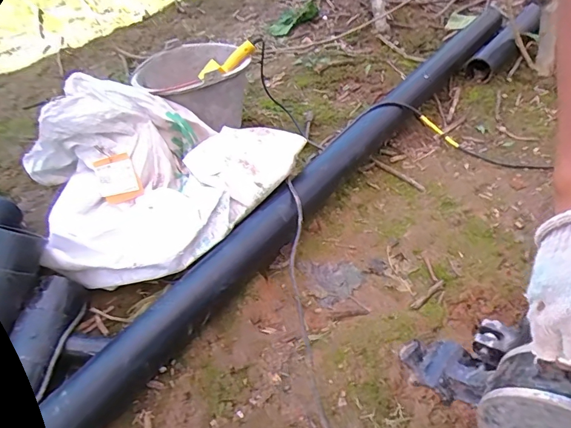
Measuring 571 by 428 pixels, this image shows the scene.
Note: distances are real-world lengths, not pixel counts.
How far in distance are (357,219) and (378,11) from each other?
1.208 metres

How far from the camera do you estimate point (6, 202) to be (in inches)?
36.27

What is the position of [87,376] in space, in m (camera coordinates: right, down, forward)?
(-0.300, 0.246, 0.642)

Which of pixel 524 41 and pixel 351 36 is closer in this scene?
pixel 524 41

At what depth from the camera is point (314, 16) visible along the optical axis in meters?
1.932

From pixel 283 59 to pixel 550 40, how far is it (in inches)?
36.62

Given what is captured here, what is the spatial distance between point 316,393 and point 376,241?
14.34 inches

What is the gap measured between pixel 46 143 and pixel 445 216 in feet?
2.925

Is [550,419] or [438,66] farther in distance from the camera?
[438,66]

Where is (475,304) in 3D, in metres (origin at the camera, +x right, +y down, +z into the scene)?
(0.364, 0.172, 0.812)

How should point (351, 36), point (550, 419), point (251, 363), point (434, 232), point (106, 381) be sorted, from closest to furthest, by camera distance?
1. point (550, 419)
2. point (106, 381)
3. point (251, 363)
4. point (434, 232)
5. point (351, 36)

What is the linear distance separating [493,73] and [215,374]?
136.1 centimetres

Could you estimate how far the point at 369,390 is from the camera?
2.314ft

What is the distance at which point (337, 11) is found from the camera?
78.26 inches

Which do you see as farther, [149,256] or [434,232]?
[434,232]

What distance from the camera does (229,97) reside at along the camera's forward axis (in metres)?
1.074

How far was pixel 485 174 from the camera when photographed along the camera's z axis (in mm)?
1099

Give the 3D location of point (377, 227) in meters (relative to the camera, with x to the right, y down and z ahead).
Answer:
(0.210, 0.030, 0.970)

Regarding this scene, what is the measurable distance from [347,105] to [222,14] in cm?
86.7

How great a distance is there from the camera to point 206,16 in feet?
6.109

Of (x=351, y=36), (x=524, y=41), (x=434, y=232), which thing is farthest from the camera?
(x=351, y=36)

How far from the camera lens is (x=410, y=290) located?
0.849 m

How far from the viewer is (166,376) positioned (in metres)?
0.719
